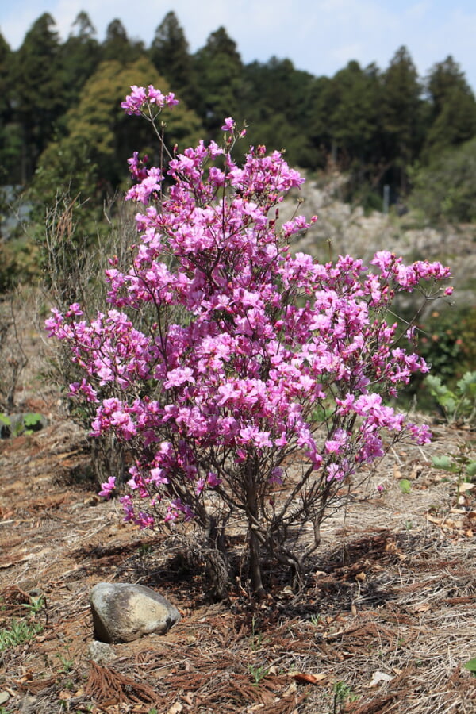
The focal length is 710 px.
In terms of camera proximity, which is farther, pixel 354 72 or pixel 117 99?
pixel 354 72

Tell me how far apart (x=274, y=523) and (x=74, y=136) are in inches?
1511

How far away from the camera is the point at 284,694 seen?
2.57 metres

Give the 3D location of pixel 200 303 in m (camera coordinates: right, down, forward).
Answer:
(-0.15, -0.21, 2.73)

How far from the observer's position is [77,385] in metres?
3.16

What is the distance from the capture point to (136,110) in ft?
9.73

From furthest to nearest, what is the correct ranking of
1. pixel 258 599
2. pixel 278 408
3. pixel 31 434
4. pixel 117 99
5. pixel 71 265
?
pixel 117 99 → pixel 31 434 → pixel 71 265 → pixel 258 599 → pixel 278 408

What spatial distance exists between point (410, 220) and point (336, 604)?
2937 cm

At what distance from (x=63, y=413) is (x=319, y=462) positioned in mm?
3236

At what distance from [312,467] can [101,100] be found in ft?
135

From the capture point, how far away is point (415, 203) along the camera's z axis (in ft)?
98.6

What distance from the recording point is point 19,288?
5.66 m

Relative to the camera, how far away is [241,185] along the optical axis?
283 centimetres

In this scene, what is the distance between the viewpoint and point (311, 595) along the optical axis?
124 inches

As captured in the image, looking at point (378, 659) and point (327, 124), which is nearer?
point (378, 659)

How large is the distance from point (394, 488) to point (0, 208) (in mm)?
5485

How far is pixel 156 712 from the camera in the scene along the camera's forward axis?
2.52 m

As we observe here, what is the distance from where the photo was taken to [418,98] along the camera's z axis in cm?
6094

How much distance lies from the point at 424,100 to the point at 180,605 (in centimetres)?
6725

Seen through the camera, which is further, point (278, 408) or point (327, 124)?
point (327, 124)

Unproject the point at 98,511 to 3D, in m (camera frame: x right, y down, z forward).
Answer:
(-0.87, 0.97, 4.43)

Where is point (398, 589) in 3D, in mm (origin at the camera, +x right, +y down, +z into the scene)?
(706, 1023, 3107)

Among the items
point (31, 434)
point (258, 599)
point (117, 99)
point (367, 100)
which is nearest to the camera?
point (258, 599)
